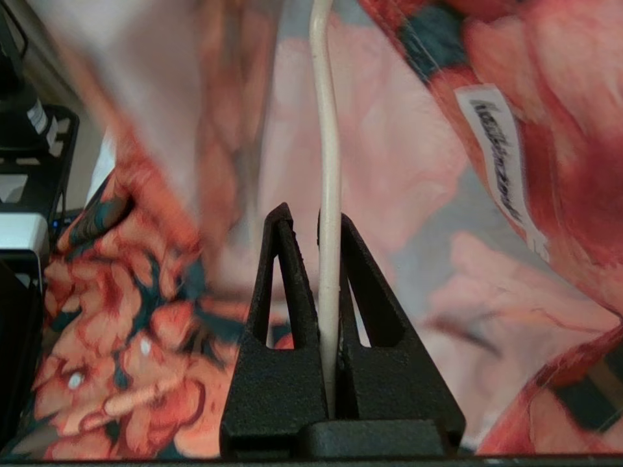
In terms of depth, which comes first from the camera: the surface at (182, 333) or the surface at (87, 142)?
The surface at (182, 333).
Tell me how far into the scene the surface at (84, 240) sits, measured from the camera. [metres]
Around 0.420 m.
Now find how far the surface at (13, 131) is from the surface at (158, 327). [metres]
Around 0.372 m.
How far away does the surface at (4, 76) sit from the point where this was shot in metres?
Around 0.456 m.
